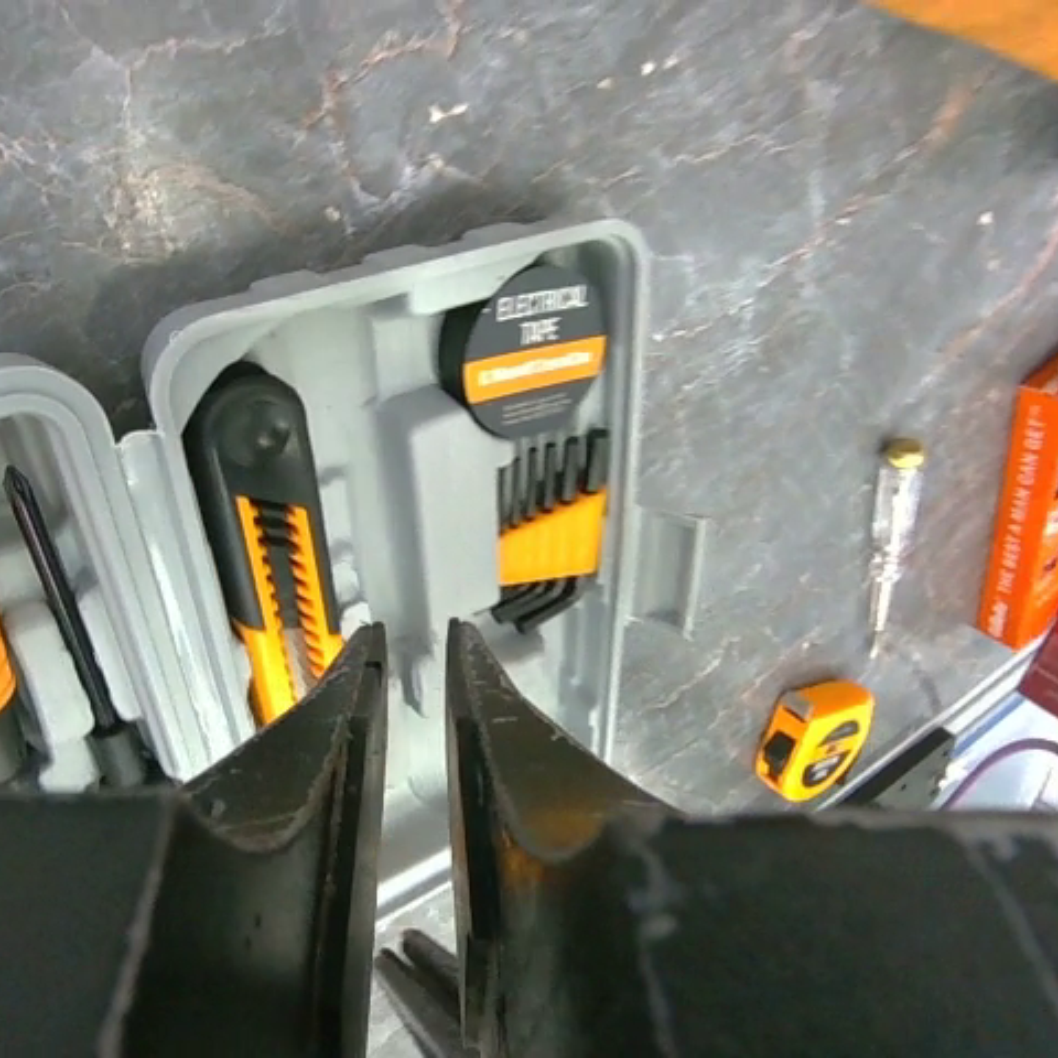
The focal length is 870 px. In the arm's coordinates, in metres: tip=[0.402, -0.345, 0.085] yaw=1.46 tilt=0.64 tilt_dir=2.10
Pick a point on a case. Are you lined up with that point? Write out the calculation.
Case: pixel (404, 461)
Going straight down, the gripper lands at: (293, 525)
Error right in the image ≈ 0.031 m
Error up in the image ≈ 0.007 m
Image right, in the arm's axes = (cos(yaw), sin(yaw)) = (cos(1.46), sin(1.46)) = (0.111, 0.994)
Image up, in the arm's axes = (-sin(yaw), cos(yaw)) = (-0.994, 0.111)
Move = error right × image right + error up × image up = 0.031 × (0.111, 0.994) + 0.007 × (-0.994, 0.111) = (-0.004, 0.032) m
New position = tip + move = (0.402, -0.345) + (-0.004, 0.032) = (0.398, -0.313) m
Length of the move = √((-0.004)² + 0.032²) = 0.032 m
Lined up (within 0.02 m)? 0.032 ≥ 0.02, so no
